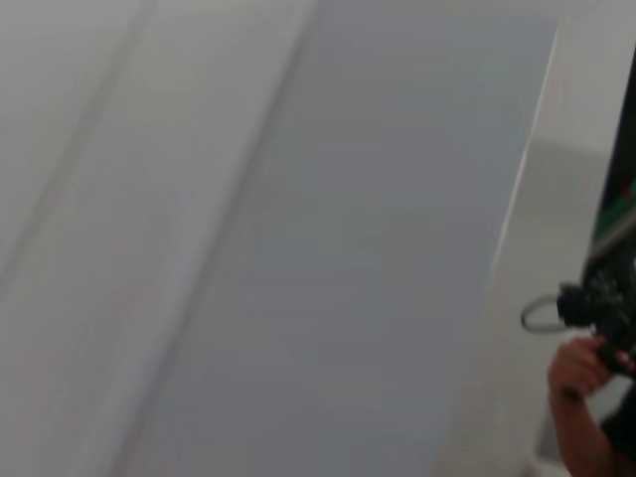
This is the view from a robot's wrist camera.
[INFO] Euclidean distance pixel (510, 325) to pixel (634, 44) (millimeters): 823
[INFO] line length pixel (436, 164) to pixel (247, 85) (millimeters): 265
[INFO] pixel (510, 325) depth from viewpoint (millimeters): 1477
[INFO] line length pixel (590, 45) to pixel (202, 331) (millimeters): 1368
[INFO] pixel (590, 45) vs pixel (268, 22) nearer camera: pixel (268, 22)
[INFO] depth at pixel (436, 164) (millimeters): 800
